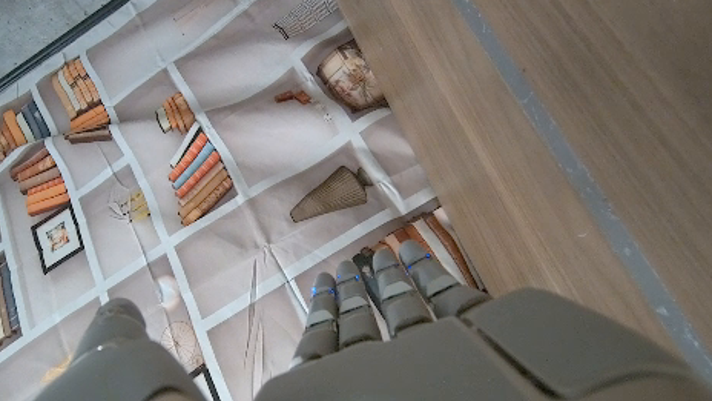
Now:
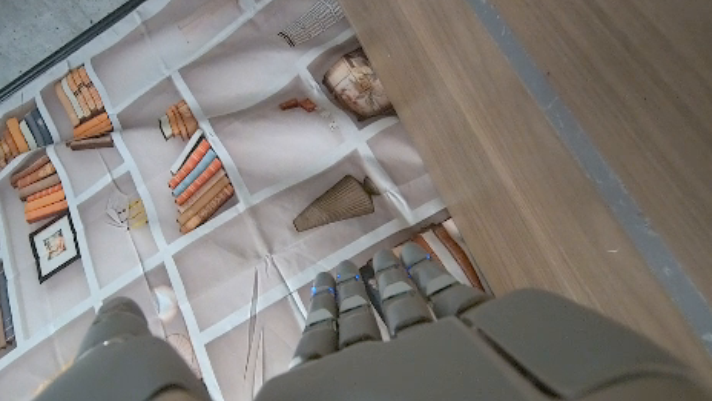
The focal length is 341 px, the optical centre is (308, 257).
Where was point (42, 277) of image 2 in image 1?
[46, 268]
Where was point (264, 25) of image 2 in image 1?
[259, 16]
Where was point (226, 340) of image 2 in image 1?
[227, 326]
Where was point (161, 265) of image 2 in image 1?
[164, 255]
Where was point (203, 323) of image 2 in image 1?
[205, 310]
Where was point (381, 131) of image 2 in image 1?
[374, 122]
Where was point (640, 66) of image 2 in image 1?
[600, 66]
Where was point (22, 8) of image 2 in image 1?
[16, 0]
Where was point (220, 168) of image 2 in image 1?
[218, 160]
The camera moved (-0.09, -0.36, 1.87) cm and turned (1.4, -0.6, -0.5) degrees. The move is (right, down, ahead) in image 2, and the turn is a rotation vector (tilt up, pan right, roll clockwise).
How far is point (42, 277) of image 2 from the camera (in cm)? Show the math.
Same point in image 1: (46, 268)
Lens distortion: small
Corrected for the turn = (46, 268) rotated by (-1.4, 0.6, 0.5) degrees = (51, 274)
Shift in x = 51 - 42 = 9 px, too small to triangulate
Depth by eye: about 61.9 cm
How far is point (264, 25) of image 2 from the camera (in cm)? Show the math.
Same point in image 1: (259, 16)
Lens distortion: small, but non-square pixels can throw off triangulation
Depth by eye: about 65.5 cm
